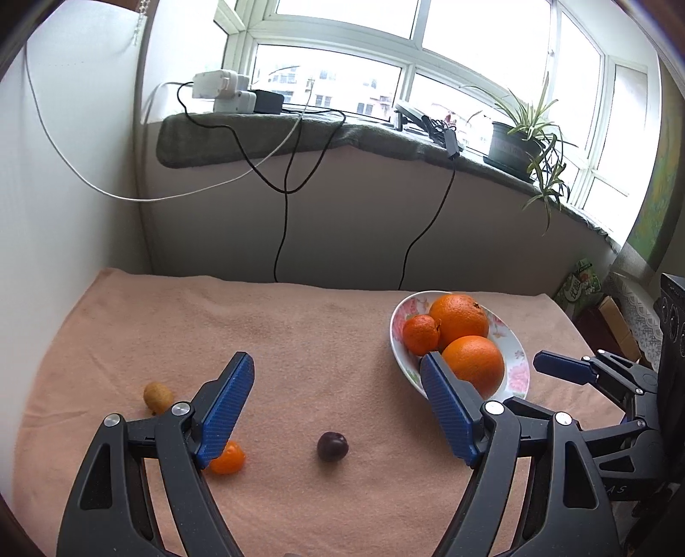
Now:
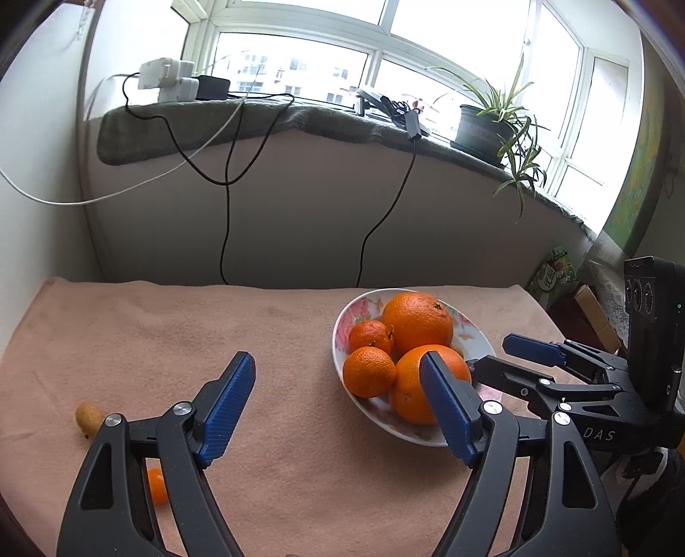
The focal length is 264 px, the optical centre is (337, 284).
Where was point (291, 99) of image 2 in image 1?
[342, 116]
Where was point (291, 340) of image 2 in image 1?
[351, 332]
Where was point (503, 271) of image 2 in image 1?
[531, 282]
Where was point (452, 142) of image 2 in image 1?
[485, 157]
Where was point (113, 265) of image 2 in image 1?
[165, 262]
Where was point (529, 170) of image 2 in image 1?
[555, 186]
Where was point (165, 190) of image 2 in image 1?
[226, 194]
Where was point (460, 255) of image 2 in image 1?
[493, 265]
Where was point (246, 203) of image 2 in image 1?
[302, 211]
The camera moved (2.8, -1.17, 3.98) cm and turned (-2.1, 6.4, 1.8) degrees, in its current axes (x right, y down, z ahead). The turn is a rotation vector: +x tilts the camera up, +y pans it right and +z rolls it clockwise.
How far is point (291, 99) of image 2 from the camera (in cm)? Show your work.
Same point in image 1: (342, 116)
Lens distortion: too large to triangulate
Estimated depth ≈ 31.7 cm
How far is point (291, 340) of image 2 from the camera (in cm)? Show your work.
Same point in image 1: (351, 332)
Lens distortion: small
With the camera's turn undone = (351, 332) rotated by (2.1, -6.4, -1.8) degrees = (323, 322)
Parallax in x = 323 - 291 = 32 px
Pixels from centre = 323 - 337 = -14 px
Depth = (focal length · move right - pixels from centre · move ahead) / parallax = (264 · 2.8 - (-14) · 3.98) / 32 = (739.2 - (-55.72)) / 32 = 794.92 / 32 = 24.8 cm
